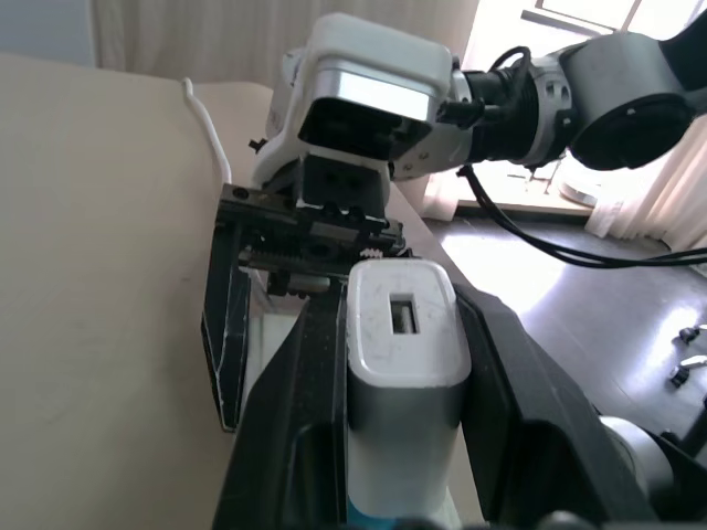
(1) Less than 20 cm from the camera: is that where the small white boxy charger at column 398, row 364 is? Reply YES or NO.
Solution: YES.
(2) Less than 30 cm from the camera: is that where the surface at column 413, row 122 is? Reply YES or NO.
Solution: YES.
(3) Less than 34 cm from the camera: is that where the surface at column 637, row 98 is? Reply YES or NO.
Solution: YES.
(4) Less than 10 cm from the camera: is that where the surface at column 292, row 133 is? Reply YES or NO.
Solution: NO.
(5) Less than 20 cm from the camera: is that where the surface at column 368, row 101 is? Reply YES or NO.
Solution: YES.
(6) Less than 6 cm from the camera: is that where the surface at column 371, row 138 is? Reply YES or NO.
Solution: NO.
